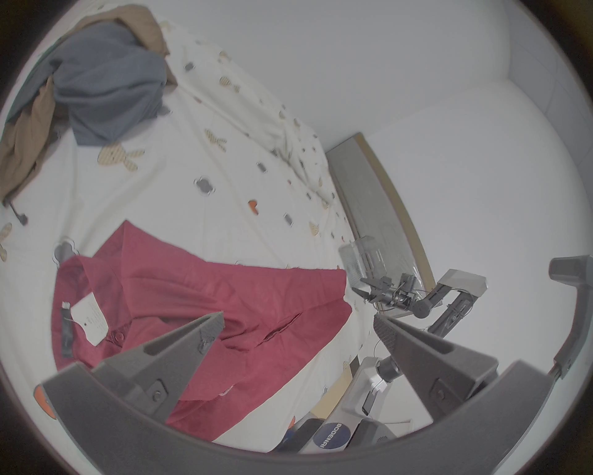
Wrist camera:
From the viewpoint of this photo, the spot at pixel 336,177 is 130.2cm away.
From the viewpoint of this photo, the spot at pixel 319,170 is 80.2cm away.
From the viewpoint of this photo, the spot at pixel 298,293 is 36.0cm away.
From the viewpoint of this photo, the spot at pixel 233,185 is 35.8cm away.
From the viewpoint of this photo, the spot at pixel 437,268 is 88.7cm away.
From the viewpoint of this photo, the spot at pixel 263,156 is 53.3cm away.
From the spot at pixel 263,156 to the spot at pixel 387,266 it is 97.6cm.
